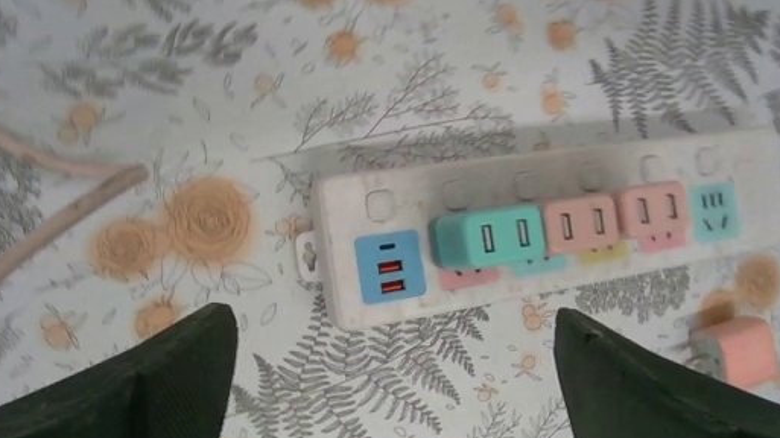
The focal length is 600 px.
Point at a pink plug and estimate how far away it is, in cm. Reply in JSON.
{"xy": [733, 349], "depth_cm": 36.9}
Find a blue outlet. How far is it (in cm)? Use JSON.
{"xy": [388, 257], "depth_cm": 30.2}
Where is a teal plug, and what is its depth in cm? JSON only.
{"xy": [487, 238], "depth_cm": 26.7}
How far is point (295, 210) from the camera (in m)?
0.319
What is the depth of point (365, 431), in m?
0.328
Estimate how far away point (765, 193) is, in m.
0.374
